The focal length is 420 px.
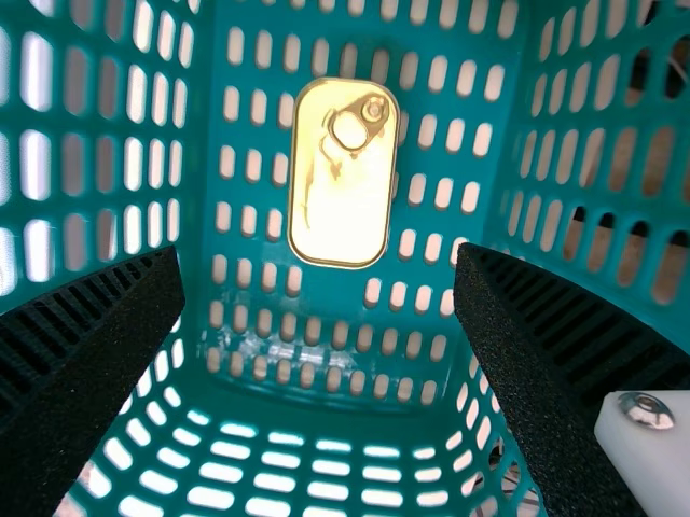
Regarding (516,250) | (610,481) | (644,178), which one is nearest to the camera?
(610,481)

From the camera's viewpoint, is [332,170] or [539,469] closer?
[539,469]

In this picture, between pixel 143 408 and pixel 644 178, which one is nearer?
pixel 644 178

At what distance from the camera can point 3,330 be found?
8.4cm

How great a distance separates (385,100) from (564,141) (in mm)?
95

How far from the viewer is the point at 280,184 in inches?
11.12

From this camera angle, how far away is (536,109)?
0.799 ft

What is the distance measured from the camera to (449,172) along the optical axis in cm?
27.6

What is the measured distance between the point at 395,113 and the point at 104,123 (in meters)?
0.142

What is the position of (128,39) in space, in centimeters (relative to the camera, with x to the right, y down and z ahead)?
(-10.3, -10.2, 19.9)

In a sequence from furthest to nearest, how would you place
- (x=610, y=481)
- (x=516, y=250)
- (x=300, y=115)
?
1. (x=516, y=250)
2. (x=300, y=115)
3. (x=610, y=481)

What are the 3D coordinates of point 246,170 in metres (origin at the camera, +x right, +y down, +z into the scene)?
(-0.066, -0.054, 0.282)

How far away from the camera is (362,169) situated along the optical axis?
229mm

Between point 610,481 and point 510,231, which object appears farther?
point 510,231

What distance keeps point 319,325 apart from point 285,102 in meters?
0.155

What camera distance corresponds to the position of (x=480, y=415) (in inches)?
10.51

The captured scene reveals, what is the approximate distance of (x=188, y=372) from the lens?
0.305 metres

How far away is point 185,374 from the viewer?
0.994ft

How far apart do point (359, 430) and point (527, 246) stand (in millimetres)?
174

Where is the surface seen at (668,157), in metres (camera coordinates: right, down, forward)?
(0.116, -0.034, 0.150)

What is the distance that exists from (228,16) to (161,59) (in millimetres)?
62

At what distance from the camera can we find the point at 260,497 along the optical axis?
24.9cm

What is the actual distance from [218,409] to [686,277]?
284 millimetres
